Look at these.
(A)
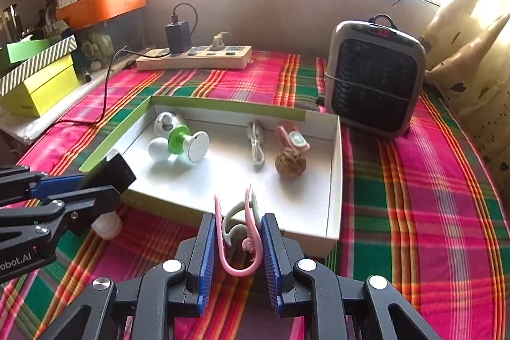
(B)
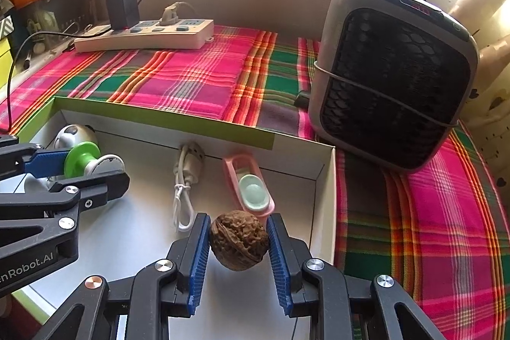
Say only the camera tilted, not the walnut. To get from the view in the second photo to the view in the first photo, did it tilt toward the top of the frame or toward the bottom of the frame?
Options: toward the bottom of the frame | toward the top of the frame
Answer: toward the bottom of the frame
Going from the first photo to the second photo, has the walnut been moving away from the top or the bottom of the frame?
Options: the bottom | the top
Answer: the top
